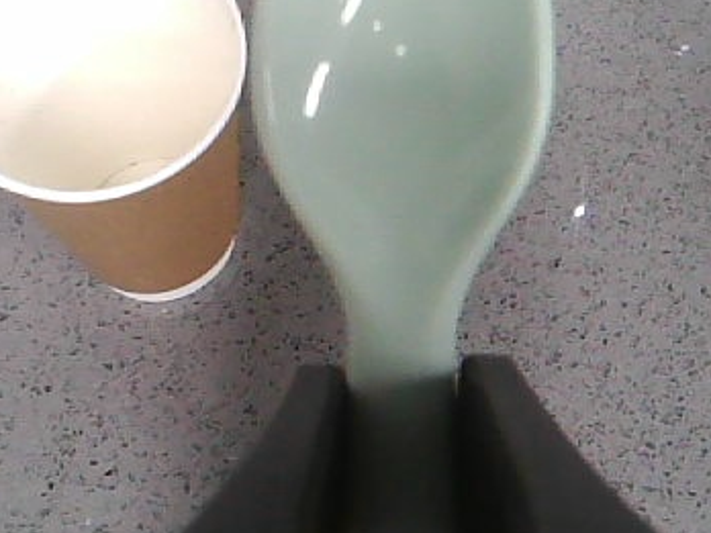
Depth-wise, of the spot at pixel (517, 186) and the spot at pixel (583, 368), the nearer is the spot at pixel (517, 186).
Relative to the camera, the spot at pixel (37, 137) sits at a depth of 33.1 centimeters.
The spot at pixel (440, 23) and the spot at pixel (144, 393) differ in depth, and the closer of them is the spot at pixel (440, 23).
